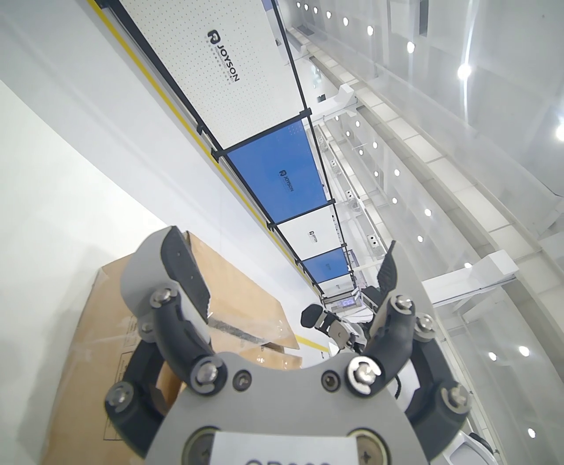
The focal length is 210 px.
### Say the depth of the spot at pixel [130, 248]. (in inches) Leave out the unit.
14.3

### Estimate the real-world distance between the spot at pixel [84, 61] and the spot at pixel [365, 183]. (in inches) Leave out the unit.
403.3

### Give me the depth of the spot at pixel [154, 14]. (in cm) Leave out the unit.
146.1

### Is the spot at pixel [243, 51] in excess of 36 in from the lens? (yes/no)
Yes.

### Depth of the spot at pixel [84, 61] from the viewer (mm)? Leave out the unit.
1105

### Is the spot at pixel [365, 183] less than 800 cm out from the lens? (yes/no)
No.

